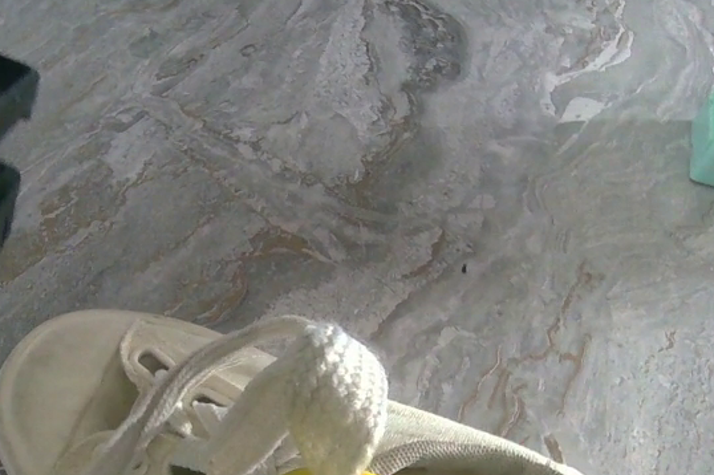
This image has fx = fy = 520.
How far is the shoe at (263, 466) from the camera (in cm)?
17.9
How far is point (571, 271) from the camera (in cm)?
27.8
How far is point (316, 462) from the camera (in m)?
0.074
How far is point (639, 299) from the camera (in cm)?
26.8
